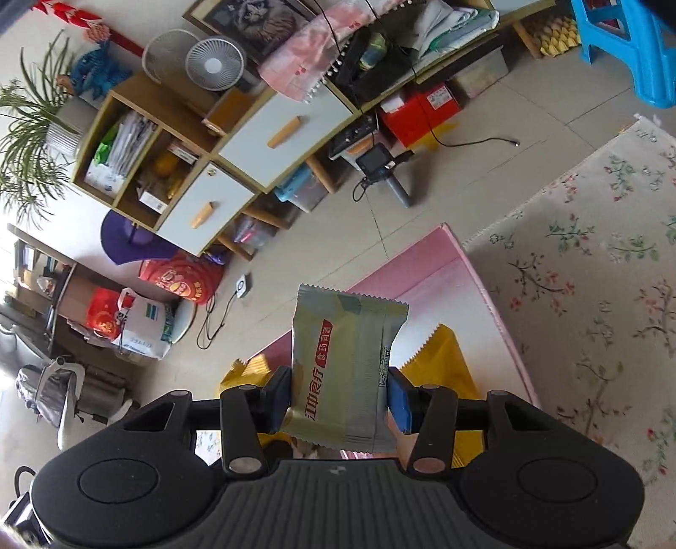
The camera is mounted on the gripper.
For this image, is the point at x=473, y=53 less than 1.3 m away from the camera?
yes
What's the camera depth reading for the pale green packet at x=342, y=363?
approximately 0.129 m
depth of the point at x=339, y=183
approximately 1.031 m
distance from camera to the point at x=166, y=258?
approximately 1.140 m
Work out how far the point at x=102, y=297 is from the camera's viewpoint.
approximately 1.291 m
